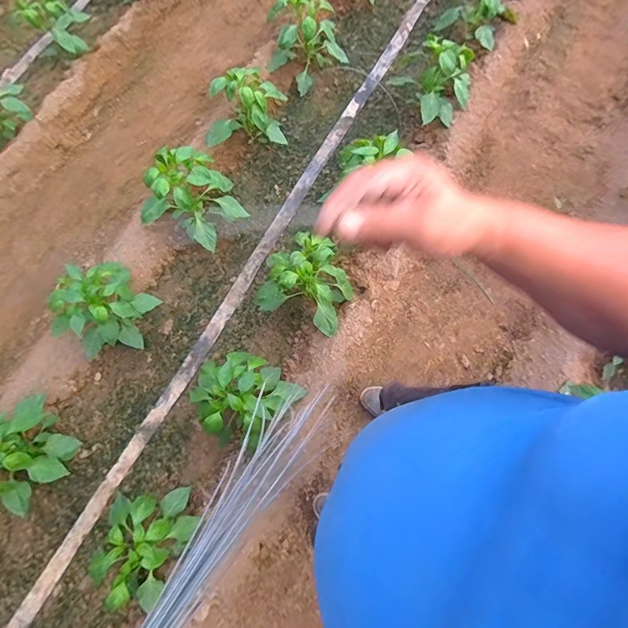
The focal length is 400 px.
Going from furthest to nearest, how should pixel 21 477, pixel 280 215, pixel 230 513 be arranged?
pixel 280 215
pixel 21 477
pixel 230 513

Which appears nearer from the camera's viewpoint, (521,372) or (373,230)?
(373,230)

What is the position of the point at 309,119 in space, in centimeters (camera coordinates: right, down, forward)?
(-1.7, -81.8, 166.8)

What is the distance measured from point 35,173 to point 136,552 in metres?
1.453

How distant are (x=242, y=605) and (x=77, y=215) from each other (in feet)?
4.937

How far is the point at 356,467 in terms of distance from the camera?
1.278ft

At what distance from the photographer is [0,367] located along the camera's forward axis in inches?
57.90

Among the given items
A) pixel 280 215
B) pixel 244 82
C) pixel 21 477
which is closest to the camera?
pixel 21 477

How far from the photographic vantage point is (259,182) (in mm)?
1608

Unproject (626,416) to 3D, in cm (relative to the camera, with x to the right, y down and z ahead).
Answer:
(18.1, 5.9, 23.4)

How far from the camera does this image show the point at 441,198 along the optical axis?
12.33 inches

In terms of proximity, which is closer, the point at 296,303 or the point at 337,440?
the point at 337,440

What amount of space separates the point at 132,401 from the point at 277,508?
62.0cm

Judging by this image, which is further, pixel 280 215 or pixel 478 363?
pixel 280 215

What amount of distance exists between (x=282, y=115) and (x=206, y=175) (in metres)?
0.587

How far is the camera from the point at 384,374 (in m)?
1.417

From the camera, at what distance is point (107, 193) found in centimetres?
161.2

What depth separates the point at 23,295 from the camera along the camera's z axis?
1.537 m

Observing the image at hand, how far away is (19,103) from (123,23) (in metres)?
0.556

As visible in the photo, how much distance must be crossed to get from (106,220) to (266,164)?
2.203 ft

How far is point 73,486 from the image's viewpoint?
1.373 m

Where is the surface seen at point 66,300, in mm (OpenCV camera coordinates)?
(-733, -41, 1198)

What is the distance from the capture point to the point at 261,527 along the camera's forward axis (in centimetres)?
126.0
